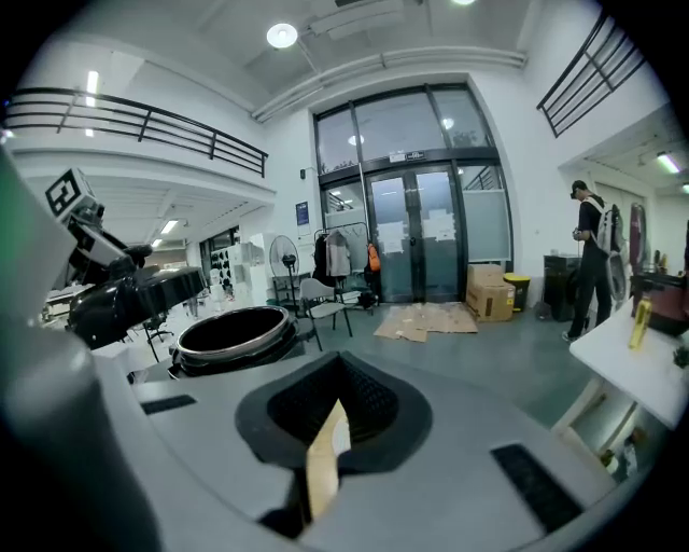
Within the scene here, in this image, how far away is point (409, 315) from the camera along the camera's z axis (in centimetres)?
236.0

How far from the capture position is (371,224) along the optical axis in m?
2.93

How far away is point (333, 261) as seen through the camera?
272.6cm

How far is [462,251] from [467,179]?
1315 mm

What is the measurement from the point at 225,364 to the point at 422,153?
3471 mm

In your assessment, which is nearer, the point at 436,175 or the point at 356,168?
the point at 436,175

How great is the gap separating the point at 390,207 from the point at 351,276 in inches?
60.92

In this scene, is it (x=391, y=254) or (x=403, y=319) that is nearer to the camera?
(x=403, y=319)

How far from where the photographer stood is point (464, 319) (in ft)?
6.22

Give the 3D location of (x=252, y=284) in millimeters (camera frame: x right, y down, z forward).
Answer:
(-1952, 244, 3269)

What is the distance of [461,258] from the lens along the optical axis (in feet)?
8.01

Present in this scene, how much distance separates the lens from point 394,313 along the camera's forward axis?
253.9 cm

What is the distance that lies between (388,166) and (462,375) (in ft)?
10.44

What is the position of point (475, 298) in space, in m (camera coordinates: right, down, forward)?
(1.915, 0.364, 1.946)

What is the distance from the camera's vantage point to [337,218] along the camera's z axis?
124.79 inches

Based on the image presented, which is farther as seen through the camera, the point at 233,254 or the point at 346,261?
the point at 233,254

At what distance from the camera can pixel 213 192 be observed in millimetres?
2119
